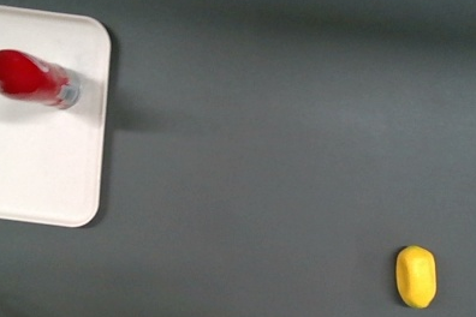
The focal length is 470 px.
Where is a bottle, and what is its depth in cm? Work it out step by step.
Location: (23, 77)
Edges: (7, 95), (23, 53)
Span in the image = √((23 − 7)² + (95 − 53)²) = 45 px
True span ≈ 4.6 cm
Depth = focal length × true span ÷ span in the image = 470 × 4.6 ÷ 45 = 48.0 cm
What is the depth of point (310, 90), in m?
0.60
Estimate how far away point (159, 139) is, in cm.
60.3
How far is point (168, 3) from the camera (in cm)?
57.9
